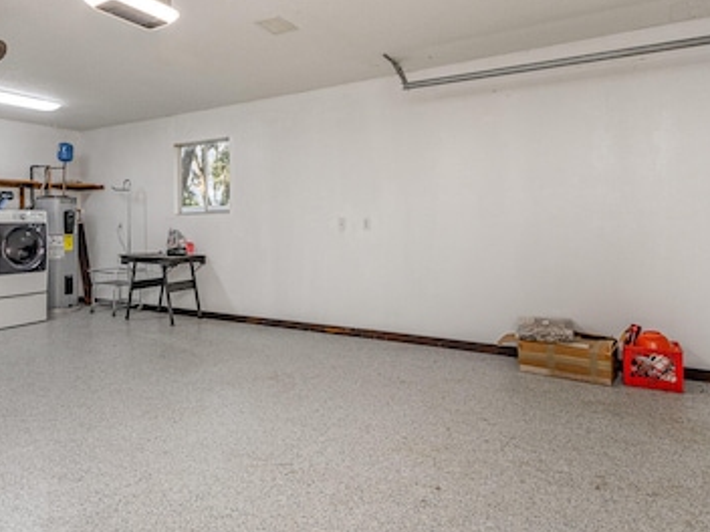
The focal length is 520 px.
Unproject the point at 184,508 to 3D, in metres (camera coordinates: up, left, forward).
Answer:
(-1.01, 0.73, 2.19)

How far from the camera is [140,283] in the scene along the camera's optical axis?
6.17 meters

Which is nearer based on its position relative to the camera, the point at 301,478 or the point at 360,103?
the point at 301,478

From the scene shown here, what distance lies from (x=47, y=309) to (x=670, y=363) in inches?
264

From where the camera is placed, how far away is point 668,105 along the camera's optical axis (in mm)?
4346

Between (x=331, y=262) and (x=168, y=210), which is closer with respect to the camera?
(x=331, y=262)

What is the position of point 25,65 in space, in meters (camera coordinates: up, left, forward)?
(1.88, 3.10, 4.31)

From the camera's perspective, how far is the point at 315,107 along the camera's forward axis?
578cm

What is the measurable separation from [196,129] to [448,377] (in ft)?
14.9

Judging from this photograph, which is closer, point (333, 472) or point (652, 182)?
point (333, 472)

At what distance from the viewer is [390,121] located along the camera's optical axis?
5.38 meters

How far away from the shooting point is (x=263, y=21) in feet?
12.1

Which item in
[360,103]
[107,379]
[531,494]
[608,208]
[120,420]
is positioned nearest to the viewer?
[531,494]

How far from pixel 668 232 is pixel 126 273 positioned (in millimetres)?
6458

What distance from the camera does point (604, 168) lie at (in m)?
4.58

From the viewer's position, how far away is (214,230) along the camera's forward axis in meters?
6.53

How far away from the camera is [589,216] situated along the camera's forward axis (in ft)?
15.3

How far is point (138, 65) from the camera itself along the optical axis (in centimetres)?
452

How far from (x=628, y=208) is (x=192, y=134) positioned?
16.4 ft

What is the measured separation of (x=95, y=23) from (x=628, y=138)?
427 cm

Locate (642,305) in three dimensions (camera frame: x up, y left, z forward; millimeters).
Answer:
(-278, -2213, 4556)

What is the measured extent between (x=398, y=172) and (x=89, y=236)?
16.9 ft

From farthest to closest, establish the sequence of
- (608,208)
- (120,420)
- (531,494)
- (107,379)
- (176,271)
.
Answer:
1. (176,271)
2. (608,208)
3. (107,379)
4. (120,420)
5. (531,494)
